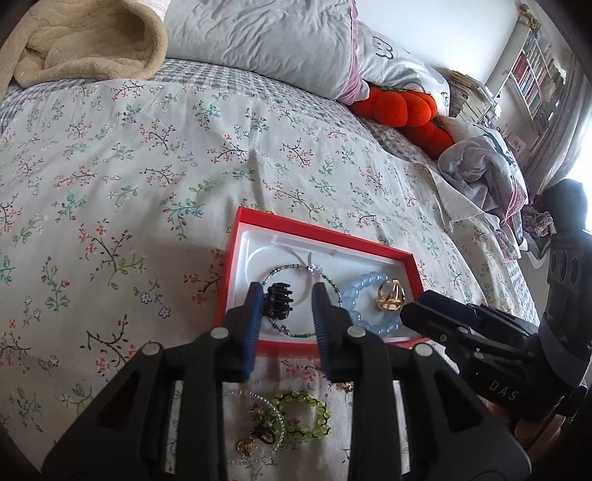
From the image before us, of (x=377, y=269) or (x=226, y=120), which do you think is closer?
(x=377, y=269)

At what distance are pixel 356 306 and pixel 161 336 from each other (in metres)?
0.150

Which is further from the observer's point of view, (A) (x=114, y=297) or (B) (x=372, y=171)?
(B) (x=372, y=171)

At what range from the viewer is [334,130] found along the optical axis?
399mm

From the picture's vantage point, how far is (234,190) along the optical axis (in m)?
0.248

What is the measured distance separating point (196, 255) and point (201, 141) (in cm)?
19.0

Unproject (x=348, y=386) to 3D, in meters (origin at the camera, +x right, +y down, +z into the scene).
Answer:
(0.053, 0.130, 0.156)

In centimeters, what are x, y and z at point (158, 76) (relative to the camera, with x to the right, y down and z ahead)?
(-23.6, -28.9, 29.6)

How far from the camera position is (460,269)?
333mm

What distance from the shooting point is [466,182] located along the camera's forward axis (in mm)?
547

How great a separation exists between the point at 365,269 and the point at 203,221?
0.510 ft

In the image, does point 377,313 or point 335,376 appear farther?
point 377,313

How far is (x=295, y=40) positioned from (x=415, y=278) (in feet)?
2.001

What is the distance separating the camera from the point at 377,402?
4.3cm

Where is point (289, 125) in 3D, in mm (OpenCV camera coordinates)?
(6, -182, 354)

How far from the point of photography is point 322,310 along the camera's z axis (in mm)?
91

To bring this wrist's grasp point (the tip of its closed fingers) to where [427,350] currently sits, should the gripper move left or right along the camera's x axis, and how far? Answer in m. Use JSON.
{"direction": "right", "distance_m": 0.048}

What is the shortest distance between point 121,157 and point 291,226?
0.242m

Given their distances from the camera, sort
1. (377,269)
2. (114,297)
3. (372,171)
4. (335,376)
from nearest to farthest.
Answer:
(335,376), (114,297), (377,269), (372,171)

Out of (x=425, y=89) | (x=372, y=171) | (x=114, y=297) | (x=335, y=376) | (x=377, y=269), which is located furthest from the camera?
(x=425, y=89)

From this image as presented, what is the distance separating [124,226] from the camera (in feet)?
0.561

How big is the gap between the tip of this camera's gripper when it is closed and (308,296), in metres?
0.037

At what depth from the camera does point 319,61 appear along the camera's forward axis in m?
0.483

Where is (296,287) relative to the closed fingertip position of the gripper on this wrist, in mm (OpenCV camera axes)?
(8, 5, 34)

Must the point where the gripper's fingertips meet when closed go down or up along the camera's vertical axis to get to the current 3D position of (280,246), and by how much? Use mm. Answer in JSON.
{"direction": "up", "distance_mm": 25}

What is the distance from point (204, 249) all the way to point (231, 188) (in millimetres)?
85

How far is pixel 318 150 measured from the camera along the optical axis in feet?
1.207
